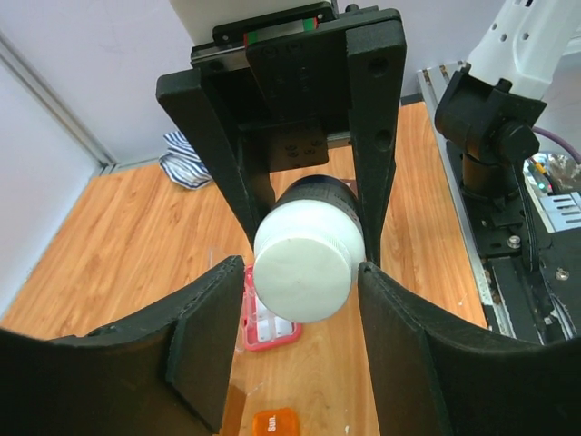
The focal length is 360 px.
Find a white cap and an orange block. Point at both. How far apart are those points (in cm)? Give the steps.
White cap: pixel (310, 249), depth ≈ 13.1 cm
Orange block: pixel (269, 422), depth ≈ 32.0 cm
Difference in the image plane ≈ 17.5 cm
Depth difference = 32.0 - 13.1 = 18.9 cm
Distance = √(difference in the image plane² + depth difference²) = √(17.5² + 18.9²) = 25.8 cm
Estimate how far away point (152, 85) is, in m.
0.708
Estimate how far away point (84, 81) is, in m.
0.708
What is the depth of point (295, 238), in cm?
13.1
